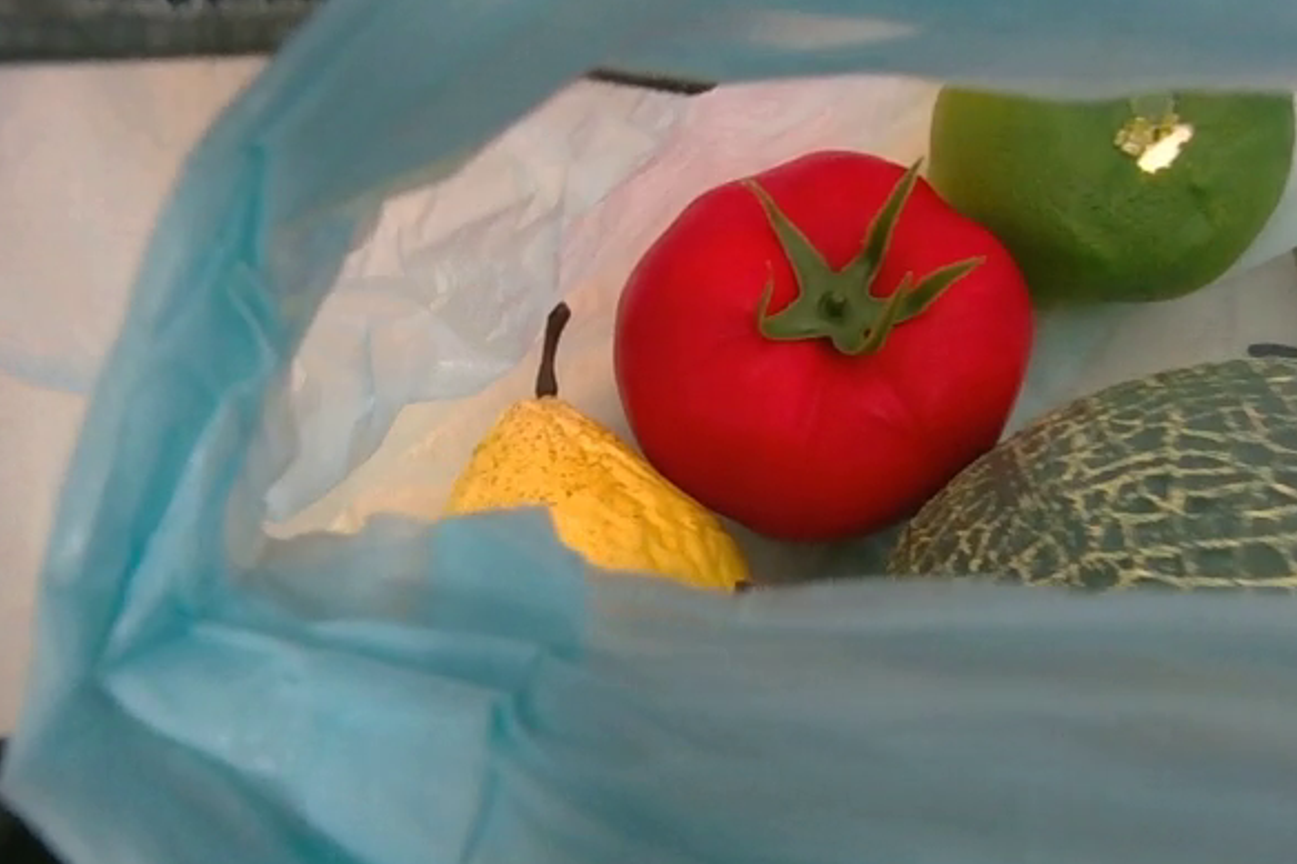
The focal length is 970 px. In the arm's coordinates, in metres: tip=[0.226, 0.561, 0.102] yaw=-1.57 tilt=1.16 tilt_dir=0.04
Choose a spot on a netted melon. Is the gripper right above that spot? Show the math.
Netted melon: at (1267, 480)
Going straight down, the gripper lands at: (663, 670)
Gap right in the picture ≈ 0.082 m
Gap up in the picture ≈ 0.009 m
Picture right, in the arm's axes = (cos(yaw), sin(yaw)) = (cos(-1.57), sin(-1.57)) = (0.001, -1.000)
Picture up, in the arm's axes = (-sin(yaw), cos(yaw)) = (1.000, 0.001)
Move = gap right × picture right + gap up × picture up = 0.082 × (0.001, -1.000) + 0.009 × (1.000, 0.001) = (0.009, -0.082) m
Goal = tip + move = (0.226, 0.561) + (0.009, -0.082) = (0.235, 0.479) m
Distance to move = √(0.009² + (-0.082)²) = 0.082 m
Lined up (within 0.02 m)? 0.082 ≥ 0.02, so no
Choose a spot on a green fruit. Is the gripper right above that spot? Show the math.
Green fruit: at (1109, 169)
Going straight down, the gripper lands at: (663, 670)
Gap right in the picture ≈ 0.093 m
Gap up in the picture ≈ 0.088 m
Picture right, in the arm's axes = (cos(yaw), sin(yaw)) = (cos(-1.57), sin(-1.57)) = (0.001, -1.000)
Picture up, in the arm's axes = (-sin(yaw), cos(yaw)) = (1.000, 0.001)
Move = gap right × picture right + gap up × picture up = 0.093 × (0.001, -1.000) + 0.088 × (1.000, 0.001) = (0.088, -0.093) m
Goal = tip + move = (0.226, 0.561) + (0.088, -0.093) = (0.314, 0.468) m
Distance to move = √(0.088² + (-0.093)²) = 0.128 m
Lined up (within 0.02 m)? 0.128 ≥ 0.02, so no
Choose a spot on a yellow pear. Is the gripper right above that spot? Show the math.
Yellow pear: at (600, 496)
Going straight down, the gripper lands at: (663, 670)
Gap right in the picture ≈ -0.007 m
Gap up in the picture ≈ 0.024 m
Picture right, in the arm's axes = (cos(yaw), sin(yaw)) = (cos(-1.57), sin(-1.57)) = (0.001, -1.000)
Picture up, in the arm's axes = (-sin(yaw), cos(yaw)) = (1.000, 0.001)
Move = gap right × picture right + gap up × picture up = -0.007 × (0.001, -1.000) + 0.024 × (1.000, 0.001) = (0.024, 0.007) m
Goal = tip + move = (0.226, 0.561) + (0.024, 0.007) = (0.250, 0.568) m
Distance to move = √(0.024² + 0.007²) = 0.025 m
Lined up (within 0.02 m)? 0.025 ≥ 0.02, so no
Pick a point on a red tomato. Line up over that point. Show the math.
Red tomato: at (820, 338)
Going straight down, the gripper lands at: (663, 670)
Gap right in the picture ≈ 0.034 m
Gap up in the picture ≈ 0.054 m
Picture right, in the arm's axes = (cos(yaw), sin(yaw)) = (cos(-1.57), sin(-1.57)) = (0.001, -1.000)
Picture up, in the arm's axes = (-sin(yaw), cos(yaw)) = (1.000, 0.001)
Move = gap right × picture right + gap up × picture up = 0.034 × (0.001, -1.000) + 0.054 × (1.000, 0.001) = (0.054, -0.034) m
Goal = tip + move = (0.226, 0.561) + (0.054, -0.034) = (0.280, 0.527) m
Distance to move = √(0.054² + (-0.034)²) = 0.064 m
Lined up before moving (within 0.02 m)? 0.064 ≥ 0.02, so no
